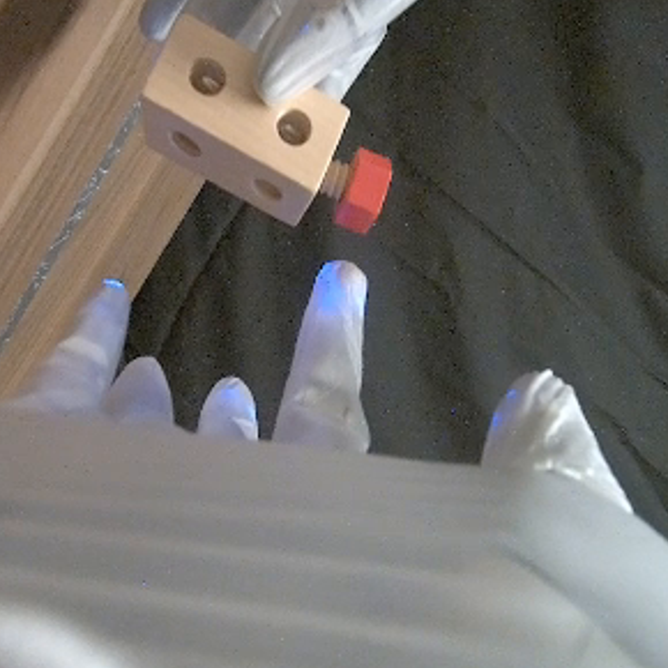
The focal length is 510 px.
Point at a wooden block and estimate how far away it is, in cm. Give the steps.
Position in the image: (247, 118)
Edges: (153, 71), (325, 173)
Apparent span = √((325 - 153)² + (173 - 71)²) = 200 px
Actual span ≈ 5.8 cm
Depth = focal length · actual span / apparent span = 510 · 5.8 / 200 = 14.8 cm
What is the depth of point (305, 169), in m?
0.162
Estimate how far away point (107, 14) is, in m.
0.278
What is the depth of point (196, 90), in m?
0.147
